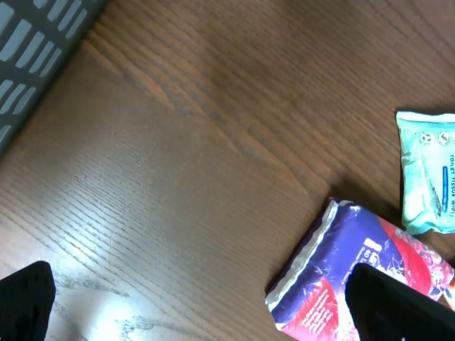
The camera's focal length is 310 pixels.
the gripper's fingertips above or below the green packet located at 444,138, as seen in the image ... below
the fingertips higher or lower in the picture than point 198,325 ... higher
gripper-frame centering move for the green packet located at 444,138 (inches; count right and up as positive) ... [9.6, -1.3]
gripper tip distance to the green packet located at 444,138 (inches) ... 12.9
